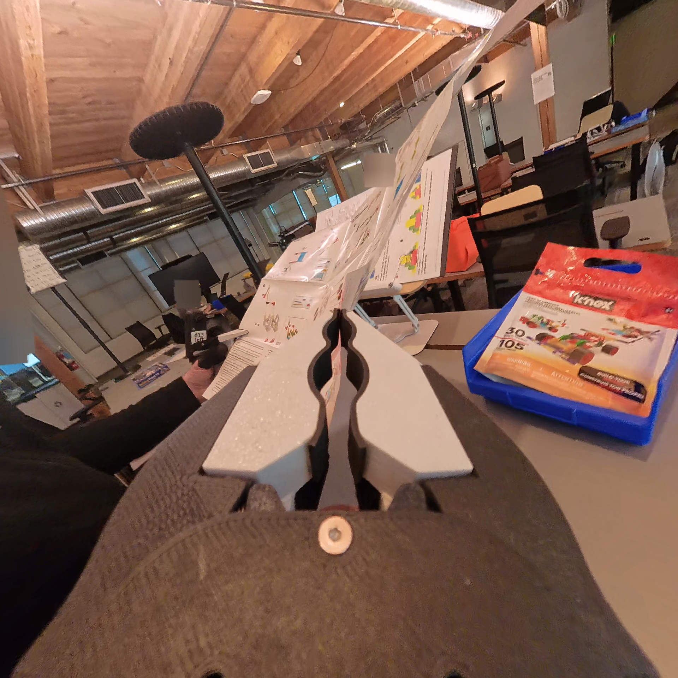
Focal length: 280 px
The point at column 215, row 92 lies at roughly 406.1 cm from the camera.
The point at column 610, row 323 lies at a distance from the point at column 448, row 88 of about 45.5 cm.
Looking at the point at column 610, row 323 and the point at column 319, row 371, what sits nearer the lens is the point at column 319, row 371.
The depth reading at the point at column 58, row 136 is 346.4 cm.
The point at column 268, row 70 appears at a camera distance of 353.6 cm.
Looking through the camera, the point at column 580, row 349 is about 41.9 cm away.
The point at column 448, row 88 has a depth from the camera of 18.2 cm.
